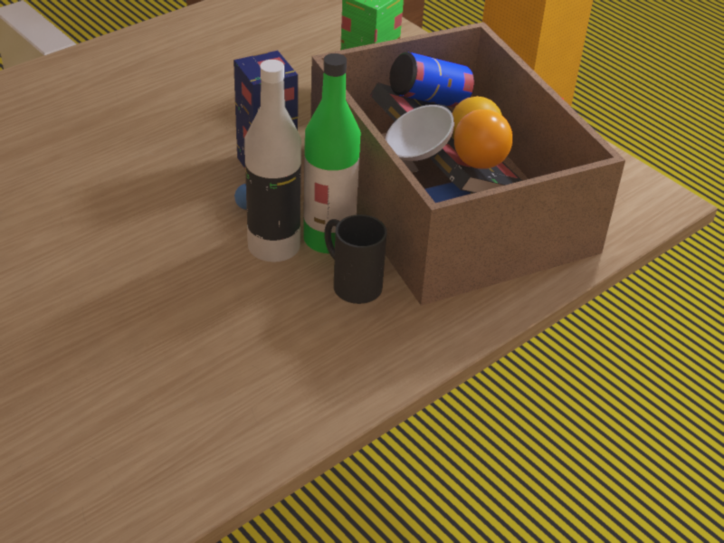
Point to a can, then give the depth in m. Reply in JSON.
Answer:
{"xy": [431, 80], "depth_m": 1.660}

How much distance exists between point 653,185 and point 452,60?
14.95 inches

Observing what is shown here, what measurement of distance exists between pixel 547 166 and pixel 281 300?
0.473 meters

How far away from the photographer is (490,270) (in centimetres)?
154.4

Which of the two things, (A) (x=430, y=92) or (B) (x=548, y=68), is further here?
(B) (x=548, y=68)

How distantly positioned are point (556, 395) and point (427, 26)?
1742mm

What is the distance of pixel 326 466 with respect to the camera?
133.9 centimetres

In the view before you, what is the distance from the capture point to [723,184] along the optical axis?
3.305 meters

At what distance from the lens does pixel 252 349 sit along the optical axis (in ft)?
4.767

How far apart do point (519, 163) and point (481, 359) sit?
0.429 metres

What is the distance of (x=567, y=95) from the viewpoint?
322.8 cm

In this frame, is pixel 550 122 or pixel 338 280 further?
pixel 550 122

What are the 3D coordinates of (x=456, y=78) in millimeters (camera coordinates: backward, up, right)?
(-1689, 295, 145)

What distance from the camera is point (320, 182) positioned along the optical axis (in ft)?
4.982

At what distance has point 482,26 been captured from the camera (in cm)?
177.1

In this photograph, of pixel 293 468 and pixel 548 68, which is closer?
pixel 293 468

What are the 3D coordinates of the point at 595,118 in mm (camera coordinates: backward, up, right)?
(-3538, 491, 749)

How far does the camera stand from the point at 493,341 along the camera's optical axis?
1485 mm
